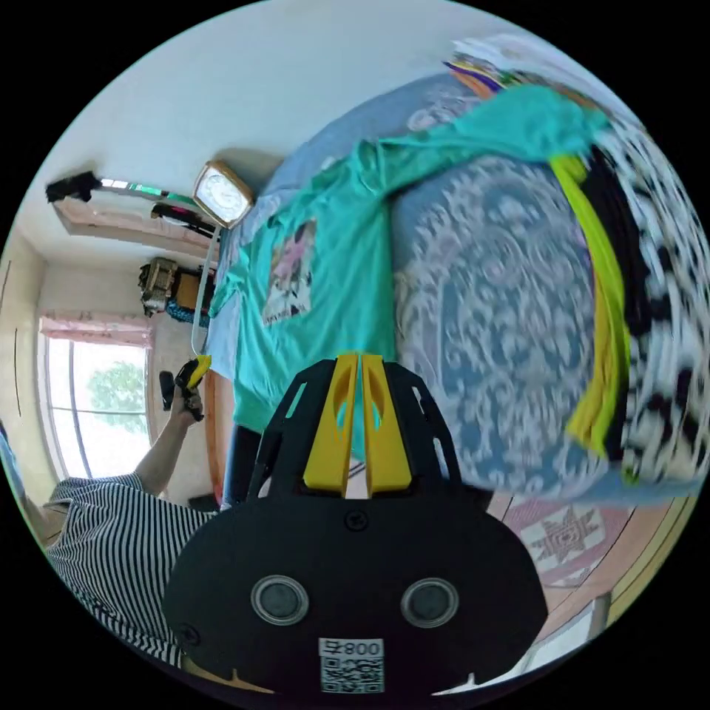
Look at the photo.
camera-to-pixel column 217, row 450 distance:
379.7 cm.
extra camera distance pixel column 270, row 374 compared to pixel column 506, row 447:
42.1 cm.
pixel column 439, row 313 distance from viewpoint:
33.6 cm.
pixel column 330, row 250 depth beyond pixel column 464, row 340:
21.8 cm.
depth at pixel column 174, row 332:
317.9 cm.
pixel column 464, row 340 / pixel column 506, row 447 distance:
17.8 cm.
